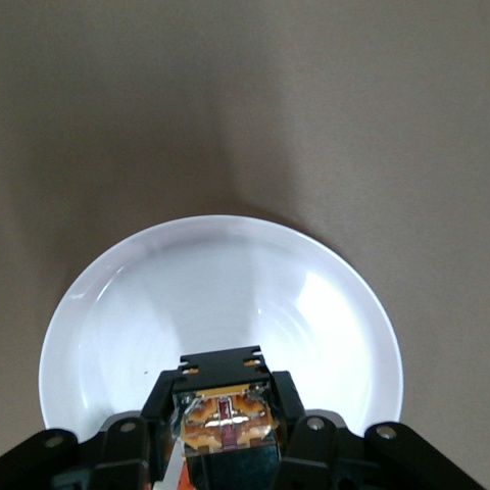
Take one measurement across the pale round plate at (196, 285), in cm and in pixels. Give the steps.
True span ≈ 17.1 cm
Opposite edges: (48, 330), (389, 322)
Span in pixels = √((389 − 48)² + (330 − 322)²) = 341 px
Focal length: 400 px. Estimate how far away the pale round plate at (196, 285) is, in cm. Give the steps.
Depth = focal length × true span ÷ span in pixels = 400 × 17.1 ÷ 341 = 20.1 cm
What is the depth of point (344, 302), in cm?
20.5
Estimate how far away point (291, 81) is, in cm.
19.2
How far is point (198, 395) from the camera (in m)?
0.130
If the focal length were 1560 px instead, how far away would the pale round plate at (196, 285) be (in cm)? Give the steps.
Depth = focal length × true span ÷ span in pixels = 1560 × 17.1 ÷ 341 = 78.2 cm
